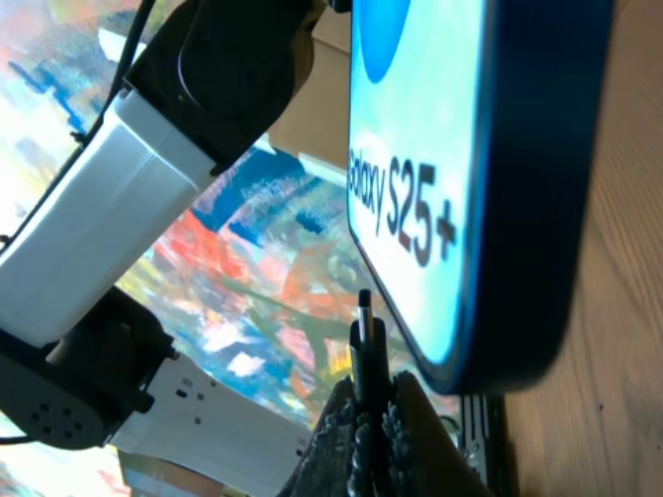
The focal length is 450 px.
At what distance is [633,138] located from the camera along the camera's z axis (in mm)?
449

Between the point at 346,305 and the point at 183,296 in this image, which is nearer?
the point at 346,305

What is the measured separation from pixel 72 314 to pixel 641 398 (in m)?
0.40

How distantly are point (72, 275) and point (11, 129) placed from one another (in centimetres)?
84.4

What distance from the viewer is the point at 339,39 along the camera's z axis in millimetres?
676

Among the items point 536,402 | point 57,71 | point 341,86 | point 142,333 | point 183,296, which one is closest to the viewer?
point 142,333

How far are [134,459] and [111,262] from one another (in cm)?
151.4

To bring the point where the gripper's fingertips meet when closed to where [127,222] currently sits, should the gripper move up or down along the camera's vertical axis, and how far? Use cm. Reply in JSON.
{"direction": "up", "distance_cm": 4.7}

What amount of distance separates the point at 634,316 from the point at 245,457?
0.35 m

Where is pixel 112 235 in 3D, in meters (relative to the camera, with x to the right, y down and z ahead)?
(-0.112, -0.007, 0.237)

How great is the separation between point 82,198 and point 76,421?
166 millimetres

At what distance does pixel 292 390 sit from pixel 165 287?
0.50 metres

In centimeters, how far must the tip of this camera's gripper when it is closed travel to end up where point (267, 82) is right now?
14.5

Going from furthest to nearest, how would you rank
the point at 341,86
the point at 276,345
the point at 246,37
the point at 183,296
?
the point at 276,345 > the point at 183,296 > the point at 341,86 > the point at 246,37

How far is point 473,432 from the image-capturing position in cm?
49.4

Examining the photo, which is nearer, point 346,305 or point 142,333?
point 142,333

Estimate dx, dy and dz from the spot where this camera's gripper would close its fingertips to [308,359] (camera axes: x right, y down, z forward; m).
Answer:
(-0.068, 0.277, 1.172)

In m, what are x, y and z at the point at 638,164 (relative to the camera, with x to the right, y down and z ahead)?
(0.308, -0.084, 0.426)

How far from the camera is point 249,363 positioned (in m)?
1.32

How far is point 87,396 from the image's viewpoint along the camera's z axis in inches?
12.13

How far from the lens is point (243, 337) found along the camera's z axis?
1.25 m

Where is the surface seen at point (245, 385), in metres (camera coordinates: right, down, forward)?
(-0.262, 0.422, 1.399)

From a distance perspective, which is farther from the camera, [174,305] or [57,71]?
[174,305]

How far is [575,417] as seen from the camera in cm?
38.6

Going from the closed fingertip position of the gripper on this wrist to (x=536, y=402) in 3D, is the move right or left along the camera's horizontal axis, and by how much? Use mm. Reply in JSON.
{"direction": "right", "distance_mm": 204}

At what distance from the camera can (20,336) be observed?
28.1cm

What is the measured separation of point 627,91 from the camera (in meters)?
0.49
